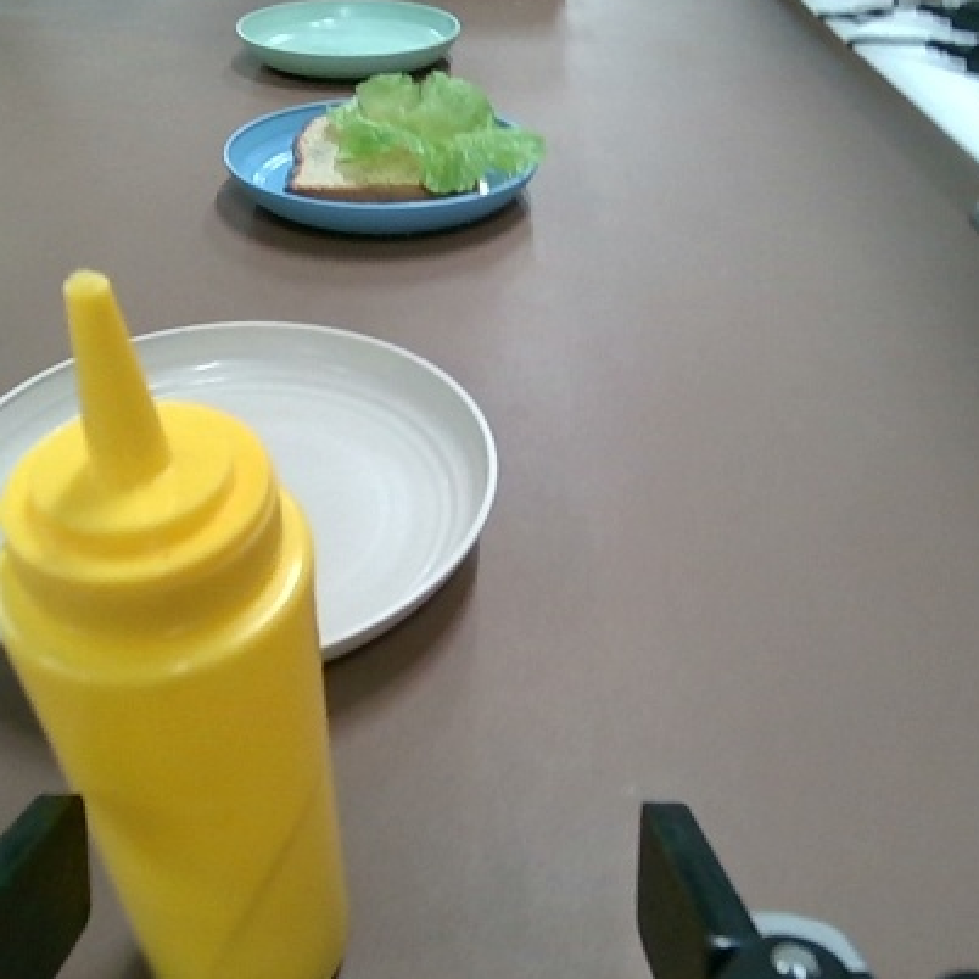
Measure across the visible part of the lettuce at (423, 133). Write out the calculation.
True size ≈ 10.9 cm
Endpoints: (338, 138), (513, 129)
Apparent size = sqrt((513 - 338)^2 + (138 - 129)^2) = 175 px
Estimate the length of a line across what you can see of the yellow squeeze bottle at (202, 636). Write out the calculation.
True size ≈ 4.3 cm
Endpoints: (37, 711), (312, 587)
Apparent size = sqrt((312 - 37)^2 + (711 - 587)^2) = 302 px
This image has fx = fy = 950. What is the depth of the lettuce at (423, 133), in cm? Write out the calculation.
Distance = focal length * true size / apparent size = 950 * 10.9 / 175 = 59.2 cm
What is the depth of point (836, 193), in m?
0.619
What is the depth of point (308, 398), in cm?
39.7
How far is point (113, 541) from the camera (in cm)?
12.0
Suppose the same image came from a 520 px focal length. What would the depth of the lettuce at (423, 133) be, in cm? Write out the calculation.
Distance = focal length * true size / apparent size = 520 * 10.9 / 175 = 32.4 cm
